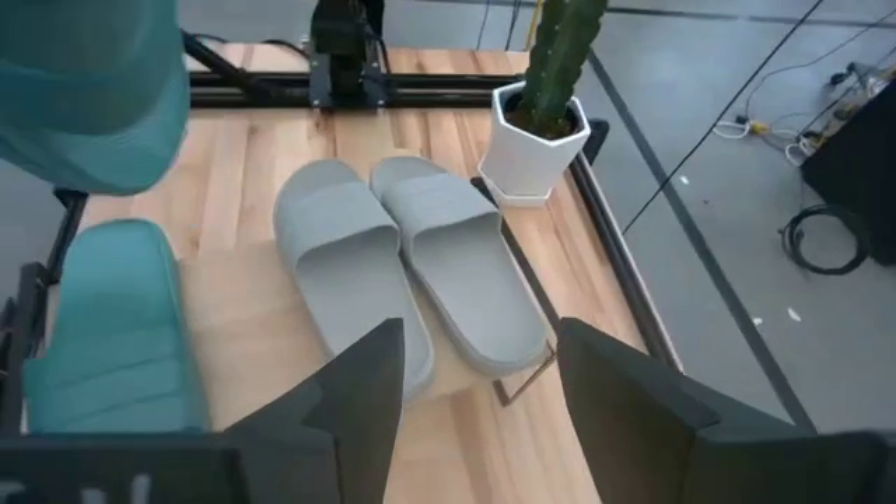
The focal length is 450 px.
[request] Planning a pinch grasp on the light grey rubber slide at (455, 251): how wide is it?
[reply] 8.6 cm
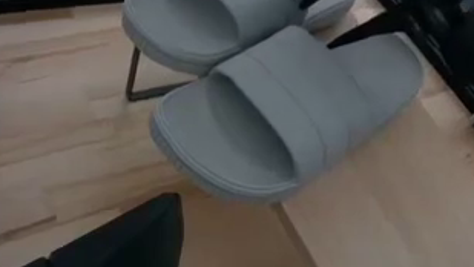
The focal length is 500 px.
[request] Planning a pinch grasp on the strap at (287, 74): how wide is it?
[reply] 9.6 cm
